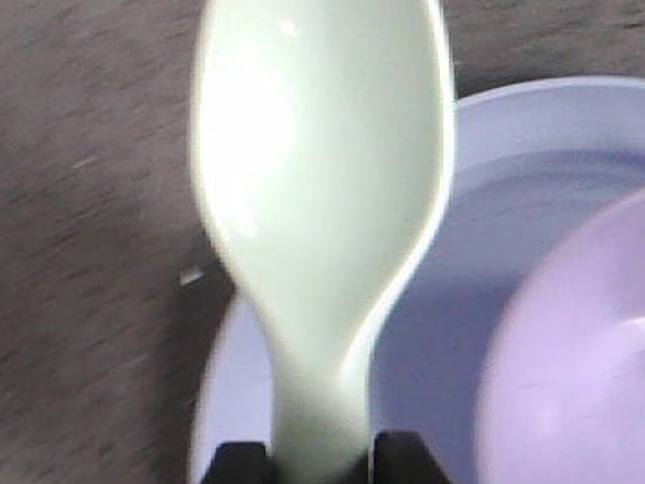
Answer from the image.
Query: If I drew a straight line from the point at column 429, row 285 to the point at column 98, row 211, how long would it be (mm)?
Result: I'd say 111 millimeters.
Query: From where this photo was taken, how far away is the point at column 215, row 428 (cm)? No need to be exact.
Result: It's roughly 26 centimeters from the lens.
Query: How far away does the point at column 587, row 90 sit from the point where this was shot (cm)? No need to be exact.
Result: Close to 27 centimeters.
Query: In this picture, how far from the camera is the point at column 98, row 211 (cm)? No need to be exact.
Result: I'd estimate 30 centimeters.
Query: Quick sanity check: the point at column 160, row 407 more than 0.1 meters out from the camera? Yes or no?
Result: yes
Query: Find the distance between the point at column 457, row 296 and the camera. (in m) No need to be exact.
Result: Maybe 0.28 meters.
